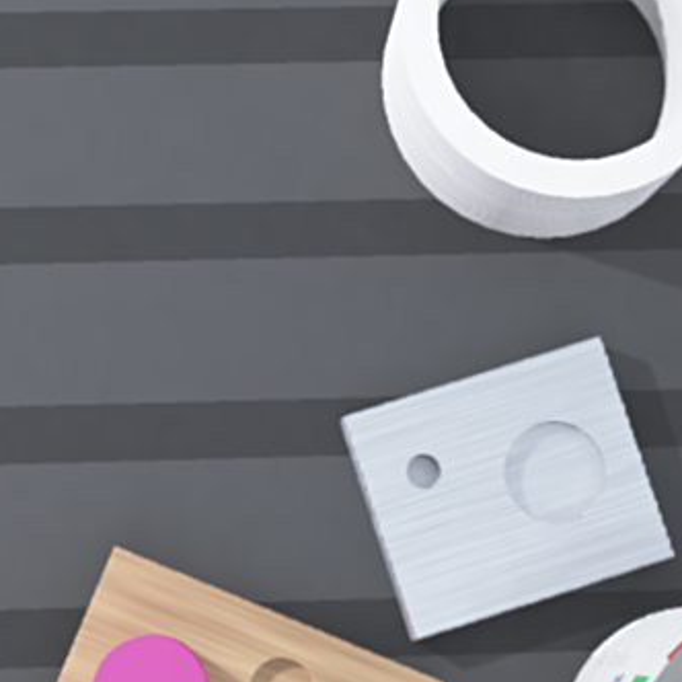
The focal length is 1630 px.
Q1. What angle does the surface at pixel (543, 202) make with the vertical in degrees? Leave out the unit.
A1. 1

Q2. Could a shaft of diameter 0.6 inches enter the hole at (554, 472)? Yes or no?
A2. Yes.

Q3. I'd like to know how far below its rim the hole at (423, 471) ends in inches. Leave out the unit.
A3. 0.4

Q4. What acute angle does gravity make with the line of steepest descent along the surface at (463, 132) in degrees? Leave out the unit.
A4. 89

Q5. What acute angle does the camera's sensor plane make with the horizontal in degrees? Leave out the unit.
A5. 10

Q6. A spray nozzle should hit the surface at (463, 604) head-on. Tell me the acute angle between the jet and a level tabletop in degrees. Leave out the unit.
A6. 90

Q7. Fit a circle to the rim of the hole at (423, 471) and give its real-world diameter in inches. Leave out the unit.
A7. 0.4

